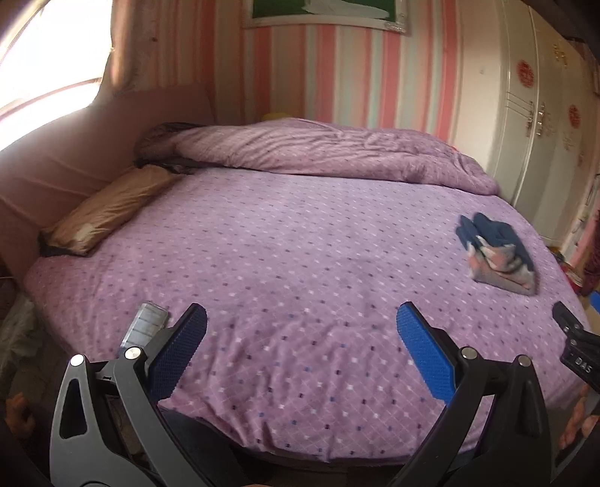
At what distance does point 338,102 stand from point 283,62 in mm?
586

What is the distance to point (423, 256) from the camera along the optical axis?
58.7cm

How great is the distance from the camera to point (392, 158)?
1015 mm

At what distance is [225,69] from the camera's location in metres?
1.576

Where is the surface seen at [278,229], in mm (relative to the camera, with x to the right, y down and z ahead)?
(-64, -34, 689)

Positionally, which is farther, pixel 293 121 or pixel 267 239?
pixel 293 121

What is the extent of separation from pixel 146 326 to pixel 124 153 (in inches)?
44.68

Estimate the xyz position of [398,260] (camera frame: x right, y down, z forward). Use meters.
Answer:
(0.260, 0.054, 0.574)

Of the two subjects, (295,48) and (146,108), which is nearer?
(146,108)

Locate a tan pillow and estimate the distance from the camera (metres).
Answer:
[109,206], 0.689 metres

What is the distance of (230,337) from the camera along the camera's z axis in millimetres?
392

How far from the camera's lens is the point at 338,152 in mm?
1027

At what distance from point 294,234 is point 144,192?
0.721 metres

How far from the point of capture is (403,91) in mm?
1489

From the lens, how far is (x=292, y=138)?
1068 millimetres

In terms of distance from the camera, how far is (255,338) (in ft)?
1.292

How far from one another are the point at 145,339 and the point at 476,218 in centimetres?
96.2

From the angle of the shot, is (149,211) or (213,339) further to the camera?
(149,211)
